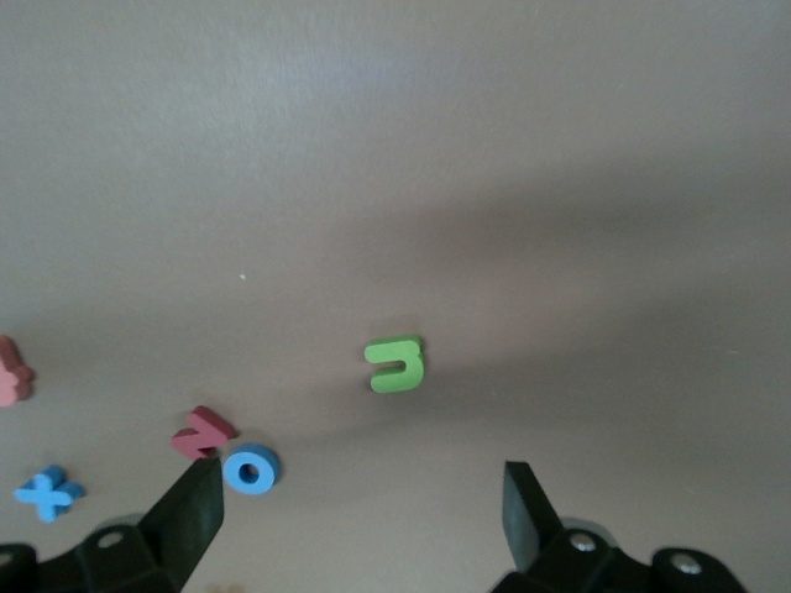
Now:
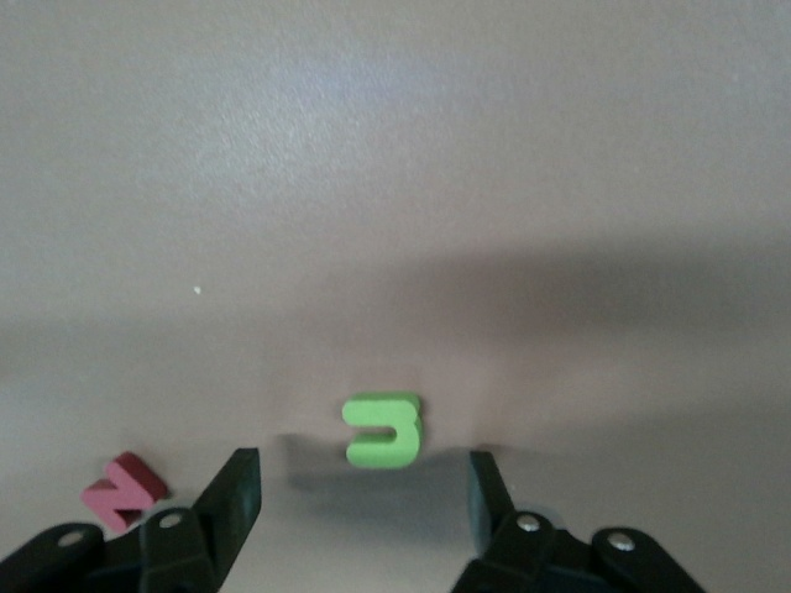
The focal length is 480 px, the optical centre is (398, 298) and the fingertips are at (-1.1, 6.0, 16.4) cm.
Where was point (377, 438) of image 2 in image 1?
[392, 370]
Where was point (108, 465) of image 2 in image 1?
[189, 416]
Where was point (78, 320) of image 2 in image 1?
[147, 309]
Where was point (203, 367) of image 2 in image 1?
[252, 334]
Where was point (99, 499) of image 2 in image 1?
[185, 443]
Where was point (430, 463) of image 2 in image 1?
[434, 384]
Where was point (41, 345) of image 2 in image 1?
[120, 333]
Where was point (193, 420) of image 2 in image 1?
[249, 375]
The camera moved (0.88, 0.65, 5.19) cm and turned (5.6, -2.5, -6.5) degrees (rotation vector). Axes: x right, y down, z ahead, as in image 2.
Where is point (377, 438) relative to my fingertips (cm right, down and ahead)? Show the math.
Same point in image 1: (392, 370)
Lens distortion: small
Corrected for the turn = (392, 370) rotated by (-5.6, 2.5, 6.5) degrees = (402, 419)
Parallax in x = 402 − 377 = 25 px
Pixels from centre = 402 − 398 = 4 px
Depth = (focal length × move right − pixels from centre × move ahead) ÷ parallax = (480 × 0.88 − 4 × 5.19) ÷ 25 = (422.4 − 20.76) ÷ 25 = 401.64 ÷ 25 = 16.1 cm
Right of the camera = (x − centre x) × depth ÷ focal length = (377 − 398) × 16.1 ÷ 480 = -0.7 cm
Down from the camera = (y − centre y) × depth ÷ focal length = (438 − 298) × 16.1 ÷ 480 = 4.7 cm
From the fingertips = (right, down, depth) − fingertips = (-0.7, 4.7, 16.1) − (-1.1, 6.0, 16.4) = (0.4, -1.3, -0.3) cm
Is that point where the fingertips would close? maybe
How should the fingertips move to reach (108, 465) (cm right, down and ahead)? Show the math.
Same point in image 1: (189, 416)
Lens distortion: small
Corrected for the turn = (189, 416) rotated by (-5.6, 2.5, 6.5) degrees = (194, 441)
Parallax in x = 194 − 108 = 86 px
Pixels from centre = 194 − 398 = -204 px
Depth = (focal length × move right − pixels from centre × move ahead) ÷ parallax = (480 × 0.88 − (-204) × 5.19) ÷ 86 = (422.4 − (-1058.76)) ÷ 86 = 1481.16 ÷ 86 = 17.2 cm
Right of the camera ≈ -10.5 cm
Down from the camera ≈ 6.1 cm
From the fingertips = (right, down, depth) − fingertips = (-10.5, 6.1, 17.2) − (-1.1, 6.0, 16.4) = (-9.4, 0.1, 0.8) cm
Is that point where the fingertips would close? no
